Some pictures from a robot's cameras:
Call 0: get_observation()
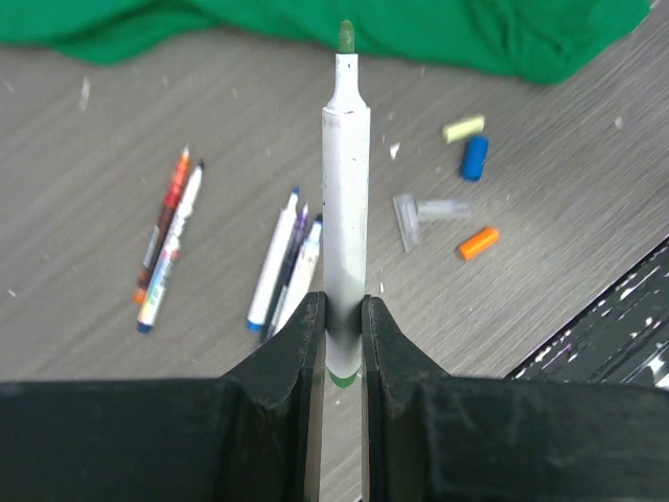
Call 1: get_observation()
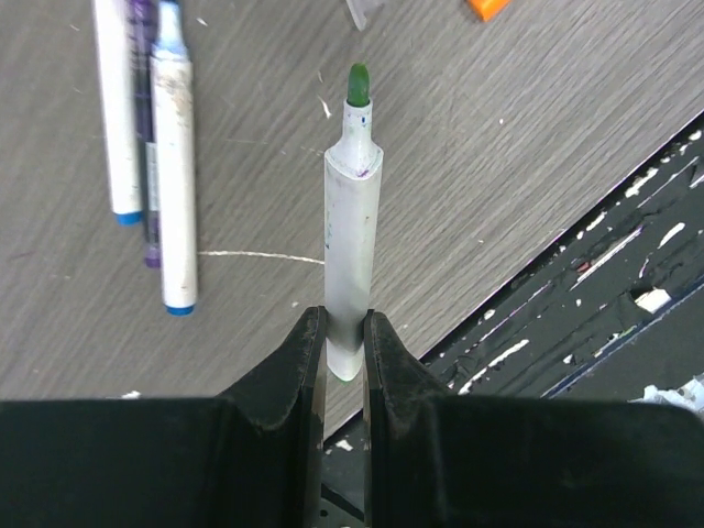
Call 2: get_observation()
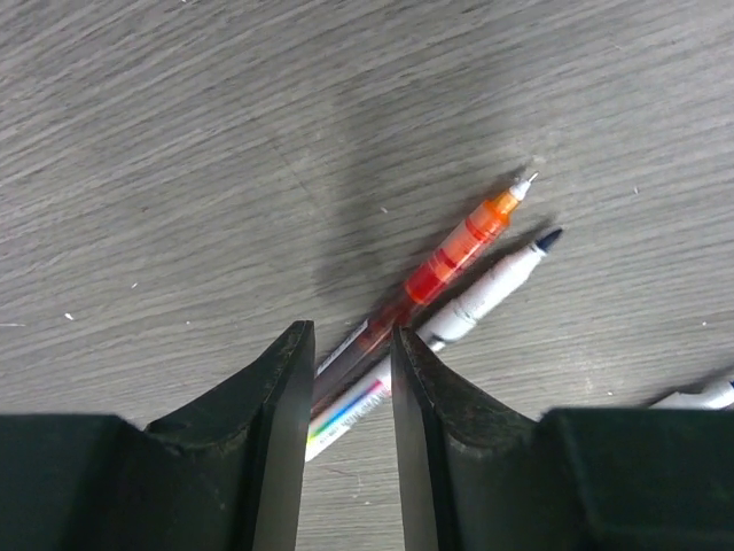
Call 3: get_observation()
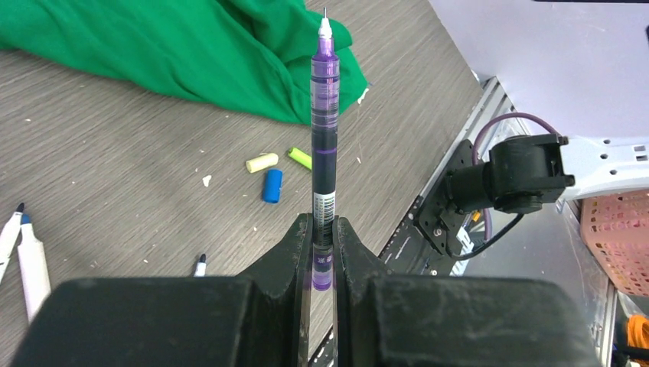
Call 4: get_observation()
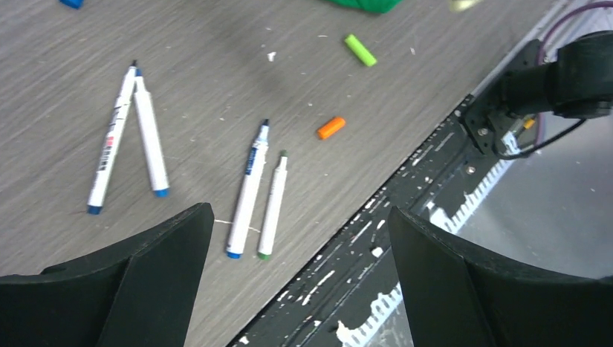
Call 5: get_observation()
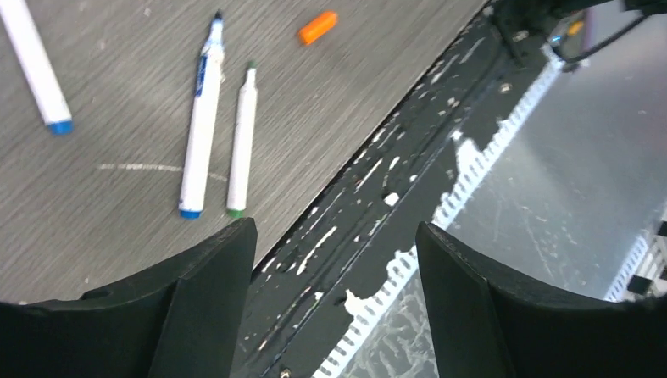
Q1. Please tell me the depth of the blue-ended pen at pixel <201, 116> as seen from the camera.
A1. It's 9.4 inches away.

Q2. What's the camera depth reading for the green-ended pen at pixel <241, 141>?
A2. Looks like 10.3 inches.

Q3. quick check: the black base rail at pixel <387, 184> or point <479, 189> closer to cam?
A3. Looks like the black base rail at pixel <387, 184>.

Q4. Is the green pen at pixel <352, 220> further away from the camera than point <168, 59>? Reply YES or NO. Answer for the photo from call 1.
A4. NO

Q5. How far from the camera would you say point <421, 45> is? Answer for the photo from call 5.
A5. About 12.9 inches.

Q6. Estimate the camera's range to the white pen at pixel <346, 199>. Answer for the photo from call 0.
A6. It's roughly 4.7 inches from the lens.

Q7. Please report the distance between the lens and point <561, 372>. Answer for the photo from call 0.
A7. Looks like 13.6 inches.

